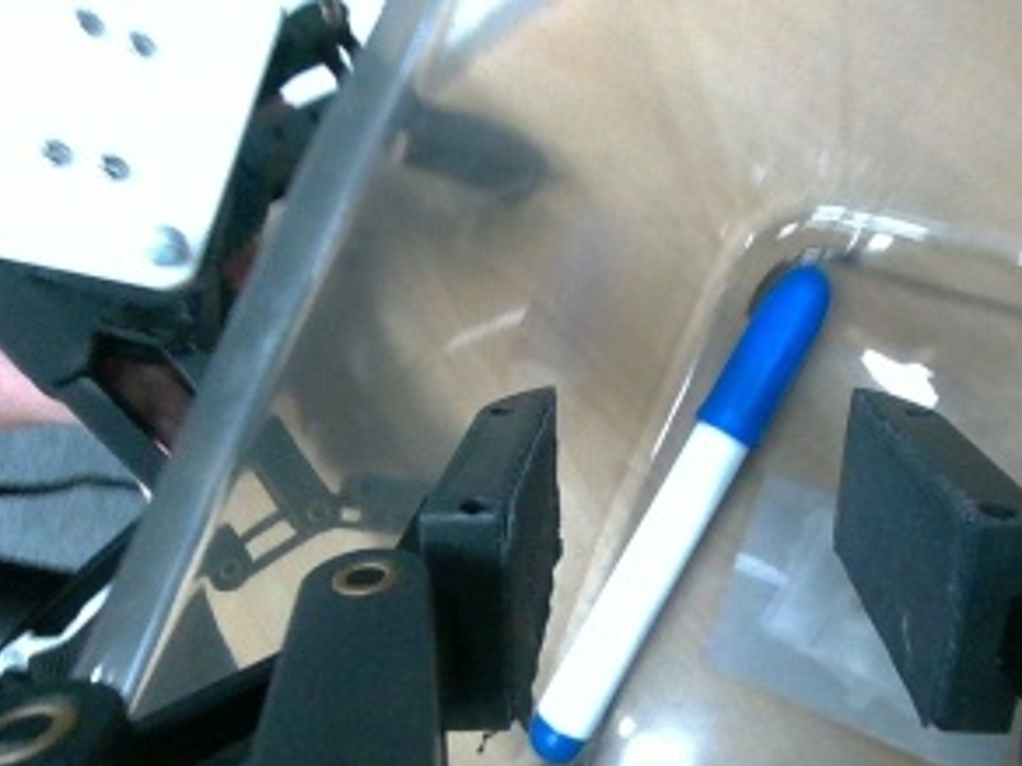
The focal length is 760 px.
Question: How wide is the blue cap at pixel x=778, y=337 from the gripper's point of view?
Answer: That'd be about 1.6 cm.

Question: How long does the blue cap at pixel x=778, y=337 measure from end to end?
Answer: My estimate is 4.8 cm.

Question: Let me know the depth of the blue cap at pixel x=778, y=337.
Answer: The camera is 18.9 cm from the blue cap at pixel x=778, y=337.

